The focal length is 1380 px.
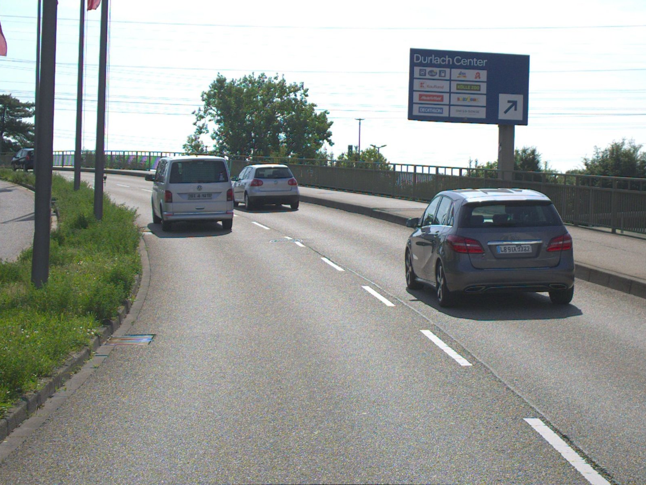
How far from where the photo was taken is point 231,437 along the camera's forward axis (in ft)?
29.6

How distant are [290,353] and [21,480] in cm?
627

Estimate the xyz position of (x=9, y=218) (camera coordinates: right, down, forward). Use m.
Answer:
(-8.63, -0.66, 38.13)

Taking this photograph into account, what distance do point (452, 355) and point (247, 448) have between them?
525 cm

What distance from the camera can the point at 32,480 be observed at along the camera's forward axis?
7673mm

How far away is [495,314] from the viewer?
57.3 feet

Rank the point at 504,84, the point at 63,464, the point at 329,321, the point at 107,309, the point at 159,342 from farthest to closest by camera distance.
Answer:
1. the point at 504,84
2. the point at 329,321
3. the point at 107,309
4. the point at 159,342
5. the point at 63,464

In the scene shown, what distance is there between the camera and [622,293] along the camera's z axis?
19.9 metres

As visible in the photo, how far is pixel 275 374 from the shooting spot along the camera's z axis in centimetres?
1216

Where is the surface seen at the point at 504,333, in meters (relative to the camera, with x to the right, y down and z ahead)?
(2.04, 1.01, 15.57)

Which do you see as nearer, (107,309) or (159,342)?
(159,342)

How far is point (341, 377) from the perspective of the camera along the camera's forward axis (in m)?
12.1

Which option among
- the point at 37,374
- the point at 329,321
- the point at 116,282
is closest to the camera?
the point at 37,374

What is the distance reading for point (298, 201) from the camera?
44294 mm

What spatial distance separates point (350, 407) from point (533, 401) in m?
1.43

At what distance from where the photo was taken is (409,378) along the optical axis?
12.0 m

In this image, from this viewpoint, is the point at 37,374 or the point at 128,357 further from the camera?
the point at 128,357

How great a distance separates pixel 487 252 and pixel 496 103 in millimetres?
22622

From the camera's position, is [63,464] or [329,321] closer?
[63,464]

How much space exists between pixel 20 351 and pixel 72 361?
1.47 metres

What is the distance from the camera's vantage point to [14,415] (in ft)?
30.8

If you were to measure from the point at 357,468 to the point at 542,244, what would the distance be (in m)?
9.44

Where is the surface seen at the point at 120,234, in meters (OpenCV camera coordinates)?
(-4.03, -0.16, 27.53)
